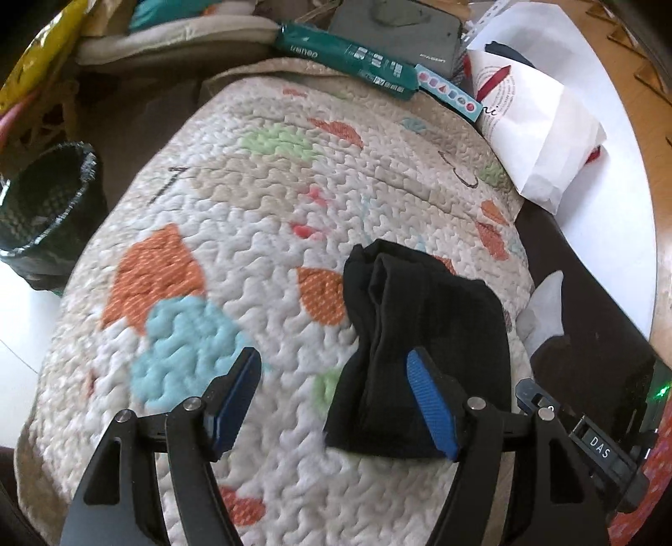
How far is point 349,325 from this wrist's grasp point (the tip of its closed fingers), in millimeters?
87

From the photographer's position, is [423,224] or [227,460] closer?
[227,460]

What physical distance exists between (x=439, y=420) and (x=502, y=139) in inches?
27.05

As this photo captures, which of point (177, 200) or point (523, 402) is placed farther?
point (177, 200)

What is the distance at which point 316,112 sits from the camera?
34.8 cm

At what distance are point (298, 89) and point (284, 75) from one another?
0.067 metres

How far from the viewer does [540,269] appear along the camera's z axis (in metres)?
0.456

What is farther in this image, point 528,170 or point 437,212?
point 528,170

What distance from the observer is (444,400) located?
0.073 metres

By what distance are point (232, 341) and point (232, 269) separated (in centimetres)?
5.6

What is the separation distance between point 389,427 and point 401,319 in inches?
3.08

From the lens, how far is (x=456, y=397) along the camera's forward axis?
7.4cm

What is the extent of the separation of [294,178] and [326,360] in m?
0.189

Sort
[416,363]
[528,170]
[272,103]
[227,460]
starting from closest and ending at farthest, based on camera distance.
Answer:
[416,363] → [227,460] → [272,103] → [528,170]

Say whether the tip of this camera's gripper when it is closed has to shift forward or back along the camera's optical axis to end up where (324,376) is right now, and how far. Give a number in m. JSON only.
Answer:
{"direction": "forward", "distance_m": 0.055}

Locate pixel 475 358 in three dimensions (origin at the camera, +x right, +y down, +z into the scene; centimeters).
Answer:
(12.4, 6.6, 19.5)

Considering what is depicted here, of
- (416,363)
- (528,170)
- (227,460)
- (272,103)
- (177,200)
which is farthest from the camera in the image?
(528,170)

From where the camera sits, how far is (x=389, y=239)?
295mm

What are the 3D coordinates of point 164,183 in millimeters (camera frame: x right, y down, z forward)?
(-171, -100, 204)

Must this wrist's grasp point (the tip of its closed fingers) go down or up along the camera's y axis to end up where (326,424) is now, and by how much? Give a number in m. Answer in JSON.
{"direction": "down", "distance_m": 0.064}

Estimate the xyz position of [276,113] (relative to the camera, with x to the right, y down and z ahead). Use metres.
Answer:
(-0.082, -0.241, 0.305)

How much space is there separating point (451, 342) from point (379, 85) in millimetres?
517

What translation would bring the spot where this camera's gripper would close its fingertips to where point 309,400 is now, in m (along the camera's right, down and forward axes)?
(-0.018, 0.050, 0.041)

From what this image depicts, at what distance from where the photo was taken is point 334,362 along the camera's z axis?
195mm

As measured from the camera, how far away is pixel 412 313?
0.189 metres

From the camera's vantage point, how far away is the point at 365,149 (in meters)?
0.330

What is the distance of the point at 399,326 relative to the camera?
180 millimetres
